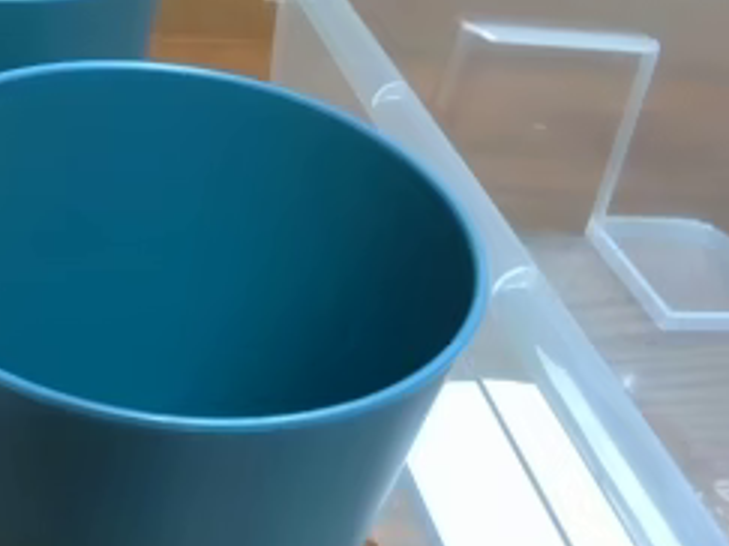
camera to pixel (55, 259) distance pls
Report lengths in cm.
18.3 centimetres
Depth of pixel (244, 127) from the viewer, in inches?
7.2 inches
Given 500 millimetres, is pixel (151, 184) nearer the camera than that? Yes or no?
yes
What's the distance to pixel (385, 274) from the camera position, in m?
0.179 metres
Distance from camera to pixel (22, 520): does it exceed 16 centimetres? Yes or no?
no
